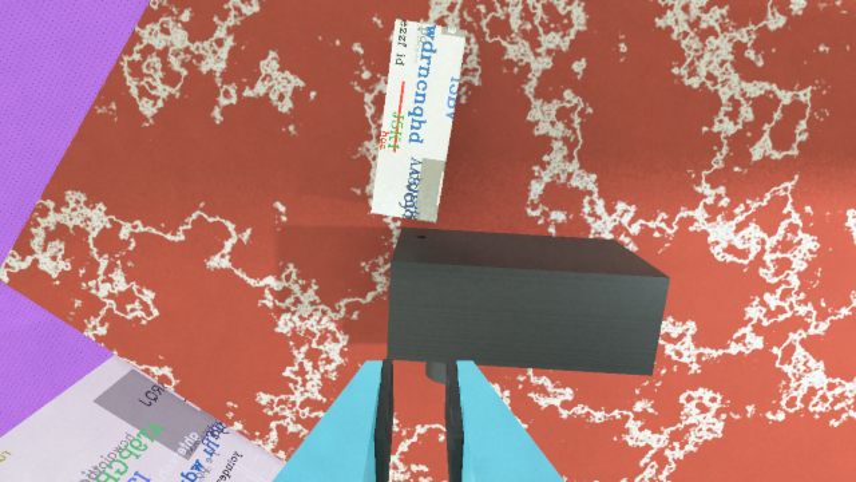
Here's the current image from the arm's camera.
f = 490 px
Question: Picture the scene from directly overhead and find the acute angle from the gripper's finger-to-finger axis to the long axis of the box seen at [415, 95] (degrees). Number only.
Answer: 82

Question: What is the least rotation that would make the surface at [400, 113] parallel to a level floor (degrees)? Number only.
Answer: 0

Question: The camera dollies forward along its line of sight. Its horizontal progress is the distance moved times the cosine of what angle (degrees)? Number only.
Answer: 76

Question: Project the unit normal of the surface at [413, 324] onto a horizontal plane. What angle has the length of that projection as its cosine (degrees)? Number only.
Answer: 90

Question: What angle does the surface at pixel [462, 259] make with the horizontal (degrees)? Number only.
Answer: 89

